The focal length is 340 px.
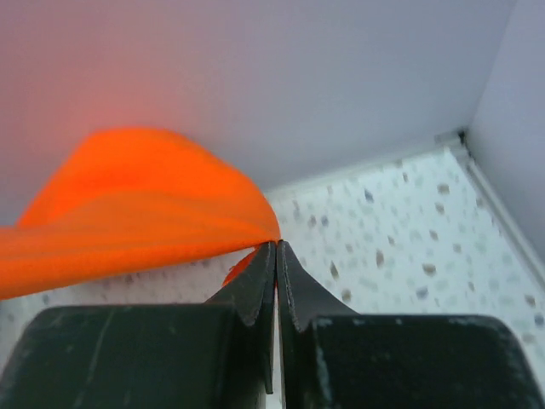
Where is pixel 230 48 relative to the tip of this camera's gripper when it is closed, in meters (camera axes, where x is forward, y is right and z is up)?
(0.239, -0.056, 0.206)

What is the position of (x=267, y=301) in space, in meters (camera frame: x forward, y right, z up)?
(0.084, -0.003, -0.023)

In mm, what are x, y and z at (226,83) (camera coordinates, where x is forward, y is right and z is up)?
(426, -68, 161)

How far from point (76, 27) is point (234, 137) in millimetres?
231

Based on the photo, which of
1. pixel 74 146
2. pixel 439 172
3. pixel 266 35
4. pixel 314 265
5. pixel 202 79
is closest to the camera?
pixel 266 35

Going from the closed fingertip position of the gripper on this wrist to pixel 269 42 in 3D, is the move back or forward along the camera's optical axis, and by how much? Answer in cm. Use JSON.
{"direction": "forward", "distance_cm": 24.4}

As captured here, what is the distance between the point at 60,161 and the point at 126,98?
0.502 feet

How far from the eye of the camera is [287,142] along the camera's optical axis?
53.5 centimetres

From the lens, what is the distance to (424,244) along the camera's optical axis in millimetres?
540

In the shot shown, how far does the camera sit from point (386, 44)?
0.430m

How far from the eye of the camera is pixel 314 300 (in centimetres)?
8.3

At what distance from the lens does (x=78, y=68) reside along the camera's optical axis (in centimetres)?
37.1

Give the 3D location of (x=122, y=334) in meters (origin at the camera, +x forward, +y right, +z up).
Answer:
(0.032, -0.015, -0.012)

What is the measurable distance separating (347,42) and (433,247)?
337 millimetres

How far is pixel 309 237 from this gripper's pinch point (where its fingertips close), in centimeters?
44.9

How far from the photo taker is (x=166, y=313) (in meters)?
0.033

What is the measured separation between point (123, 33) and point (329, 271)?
1.412 feet

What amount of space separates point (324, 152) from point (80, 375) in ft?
1.848

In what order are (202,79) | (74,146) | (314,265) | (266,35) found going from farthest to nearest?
(314,265) → (74,146) → (202,79) → (266,35)

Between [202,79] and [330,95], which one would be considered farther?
[330,95]

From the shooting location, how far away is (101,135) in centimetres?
44.8

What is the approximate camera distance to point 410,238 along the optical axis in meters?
0.552

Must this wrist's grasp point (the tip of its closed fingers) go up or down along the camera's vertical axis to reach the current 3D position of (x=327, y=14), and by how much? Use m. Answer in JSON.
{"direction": "up", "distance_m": 0.242}

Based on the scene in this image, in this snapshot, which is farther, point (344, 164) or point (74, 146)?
point (344, 164)

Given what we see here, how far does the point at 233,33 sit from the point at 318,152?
0.250 meters

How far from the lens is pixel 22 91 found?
380 millimetres

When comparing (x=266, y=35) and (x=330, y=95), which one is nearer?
(x=266, y=35)
